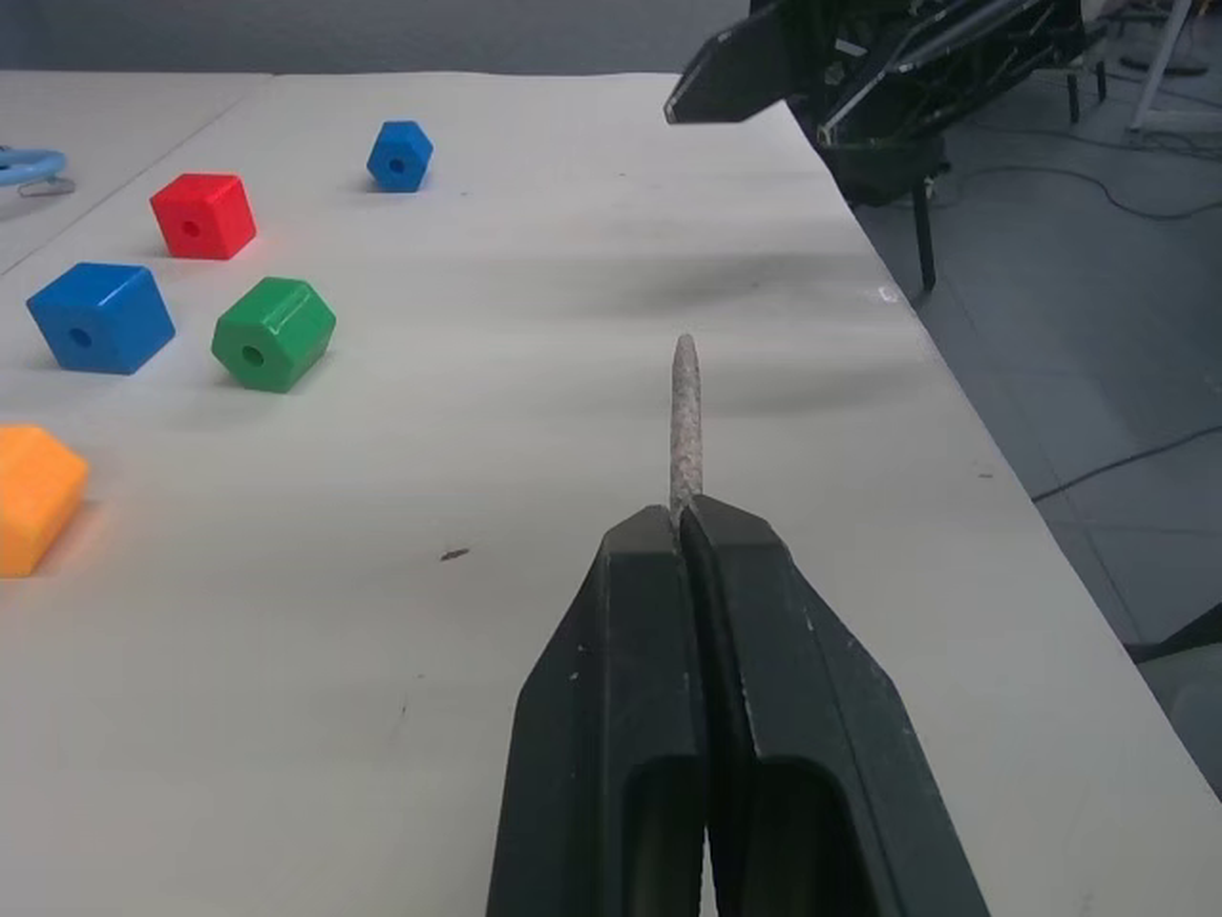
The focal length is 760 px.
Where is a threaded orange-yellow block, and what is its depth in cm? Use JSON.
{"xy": [44, 476], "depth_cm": 19.9}
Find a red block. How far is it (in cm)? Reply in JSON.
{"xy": [205, 220], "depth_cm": 33.1}
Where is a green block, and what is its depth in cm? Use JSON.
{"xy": [273, 335], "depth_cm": 24.6}
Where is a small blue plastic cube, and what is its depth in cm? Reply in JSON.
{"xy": [104, 319], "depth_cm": 25.7}
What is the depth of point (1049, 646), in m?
0.180
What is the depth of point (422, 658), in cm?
17.8
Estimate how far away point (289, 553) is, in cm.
20.4
